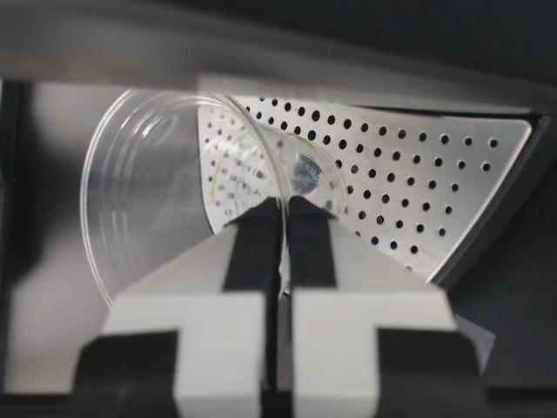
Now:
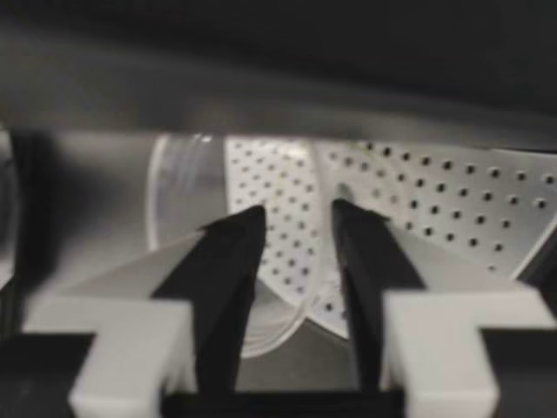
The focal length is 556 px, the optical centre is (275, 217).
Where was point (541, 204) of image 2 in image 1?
[486, 167]
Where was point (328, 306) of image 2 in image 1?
hidden
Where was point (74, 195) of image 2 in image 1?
[55, 191]
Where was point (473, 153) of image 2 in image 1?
[422, 123]
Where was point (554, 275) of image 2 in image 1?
[506, 239]
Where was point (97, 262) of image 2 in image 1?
[79, 256]
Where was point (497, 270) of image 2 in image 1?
[448, 234]
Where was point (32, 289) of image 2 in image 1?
[17, 287]
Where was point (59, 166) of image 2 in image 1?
[40, 164]
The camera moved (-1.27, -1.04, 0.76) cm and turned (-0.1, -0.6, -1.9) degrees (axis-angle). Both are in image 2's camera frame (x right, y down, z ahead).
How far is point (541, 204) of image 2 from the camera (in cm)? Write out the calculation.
In image 1: (486, 167)
Lens distortion: small
Without the rotation = (486, 167) rotated by (0.1, 0.6, 1.9) degrees = (494, 173)
Disparity in x = 494 - 541 = -47 px
Pixels from centre = 494 - 275 = 219 px
Depth = (focal length * move right - pixels from centre * move ahead) / disparity = (556 * (-1.27) - 219 * 0.76) / (-47) = (-706.12 - 166.44) / (-47) = -872.56 / (-47) = 18.6 cm
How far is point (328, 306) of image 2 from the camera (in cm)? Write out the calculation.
In image 1: hidden, so can't triangulate
Estimated depth: about 25.1 cm
